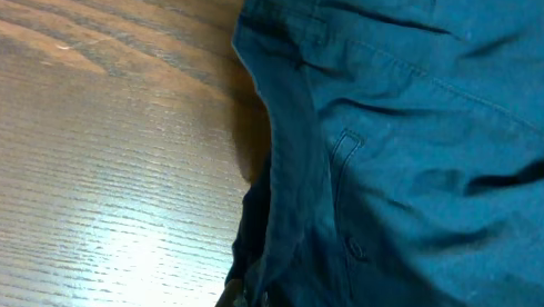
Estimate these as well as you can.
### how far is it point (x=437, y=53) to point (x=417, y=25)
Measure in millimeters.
22 millimetres.

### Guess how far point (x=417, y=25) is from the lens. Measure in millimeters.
224 millimetres.

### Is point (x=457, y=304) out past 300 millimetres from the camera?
Nope.

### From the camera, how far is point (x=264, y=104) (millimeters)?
200 millimetres.

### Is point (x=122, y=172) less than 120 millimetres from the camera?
Nope.

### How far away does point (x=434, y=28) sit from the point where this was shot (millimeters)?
226 millimetres.

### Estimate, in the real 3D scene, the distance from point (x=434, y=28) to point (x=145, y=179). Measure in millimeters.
196 millimetres.

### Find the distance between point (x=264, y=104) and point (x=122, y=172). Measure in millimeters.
91 millimetres.

